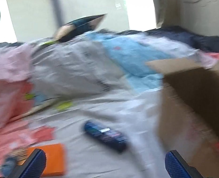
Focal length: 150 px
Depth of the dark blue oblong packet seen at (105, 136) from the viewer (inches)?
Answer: 13.1
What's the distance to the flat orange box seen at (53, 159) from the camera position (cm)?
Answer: 28.7
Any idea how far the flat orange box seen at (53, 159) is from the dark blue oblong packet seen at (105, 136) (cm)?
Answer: 13.7
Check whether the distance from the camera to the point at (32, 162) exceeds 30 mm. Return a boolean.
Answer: True
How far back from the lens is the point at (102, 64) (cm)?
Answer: 59.9
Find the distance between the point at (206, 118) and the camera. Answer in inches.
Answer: 13.4
